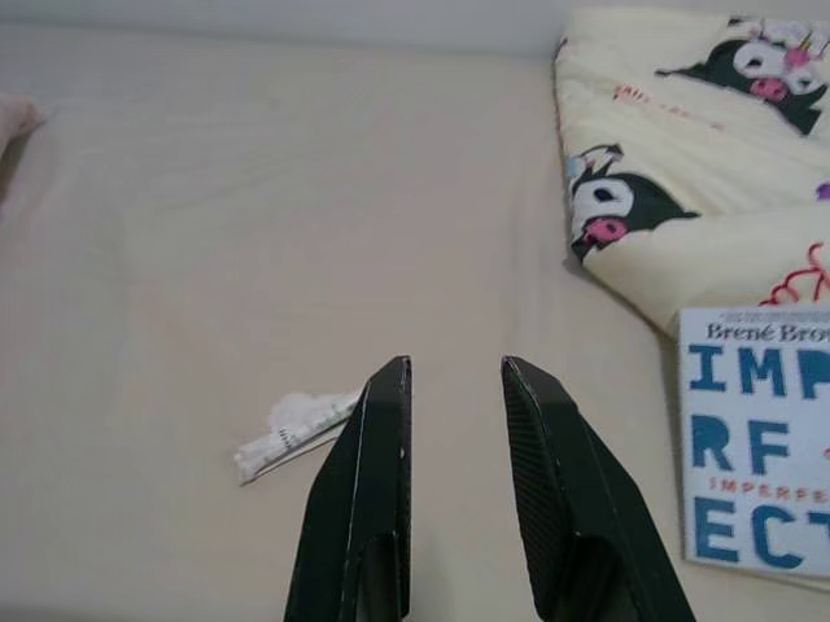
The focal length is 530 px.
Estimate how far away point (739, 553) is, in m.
0.35
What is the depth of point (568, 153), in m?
0.65
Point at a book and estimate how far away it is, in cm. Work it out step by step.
Pixel: (759, 441)
Edges: (752, 307), (752, 572)
Size in pixels = 572 - 307 = 265 px
Real size ~ 19.8 cm
Depth = focal length * real size / size in pixels = 530 * 19.8 / 265 = 39.6 cm
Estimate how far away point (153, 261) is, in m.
0.56
